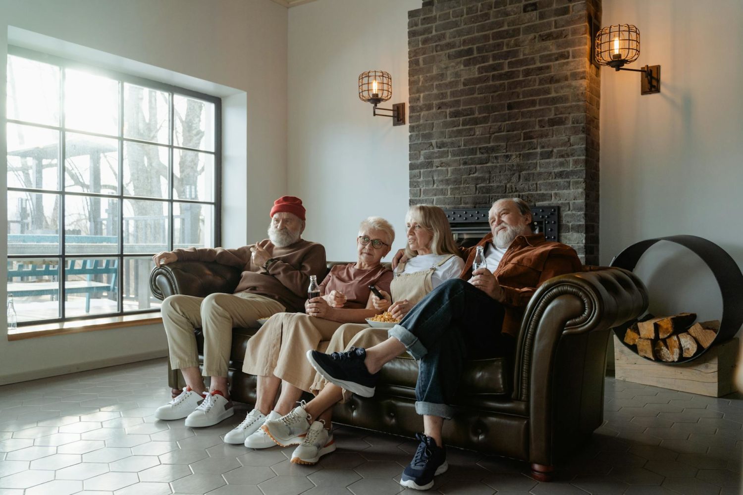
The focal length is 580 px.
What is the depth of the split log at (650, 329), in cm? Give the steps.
Edges: (640, 337), (663, 318)
Physical size ~ 19.2 cm
Apparent size = sqrt((663 - 640)**2 + (337 - 318)**2) = 30 px
Depth = focal length * physical size / apparent size = 580 * 19.2 / 30 = 371.2 cm
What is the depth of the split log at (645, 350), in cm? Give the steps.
Edges: (645, 338), (645, 358)
Physical size ~ 12.4 cm
Apparent size = 358 - 338 = 20 px
Depth = focal length * physical size / apparent size = 580 * 12.4 / 20 = 359.6 cm
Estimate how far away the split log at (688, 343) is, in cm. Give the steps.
Edges: (685, 332), (690, 357)
Physical size ~ 15.6 cm
Apparent size = sqrt((690 - 685)**2 + (357 - 332)**2) = 25 px
Depth = focal length * physical size / apparent size = 580 * 15.6 / 25 = 361.9 cm
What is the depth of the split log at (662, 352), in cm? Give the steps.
Edges: (657, 340), (669, 362)
Physical size ~ 15.5 cm
Apparent size = sqrt((669 - 657)**2 + (362 - 340)**2) = 25 px
Depth = focal length * physical size / apparent size = 580 * 15.5 / 25 = 359.6 cm
